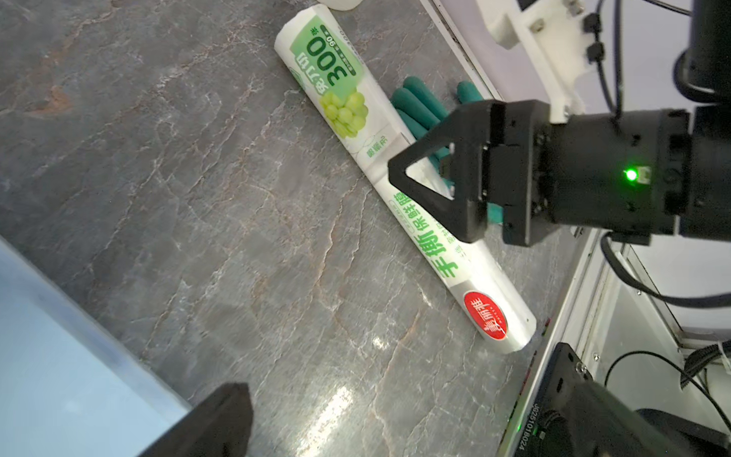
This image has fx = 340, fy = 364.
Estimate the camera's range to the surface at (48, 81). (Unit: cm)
20.3cm, roughly.
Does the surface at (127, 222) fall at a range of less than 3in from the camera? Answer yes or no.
no
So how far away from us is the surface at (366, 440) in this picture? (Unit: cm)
It's 25.6cm away.
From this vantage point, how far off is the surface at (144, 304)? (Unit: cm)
Approximately 20.8cm.
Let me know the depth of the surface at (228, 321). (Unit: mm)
Close to 226mm.
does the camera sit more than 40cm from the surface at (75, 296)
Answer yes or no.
no
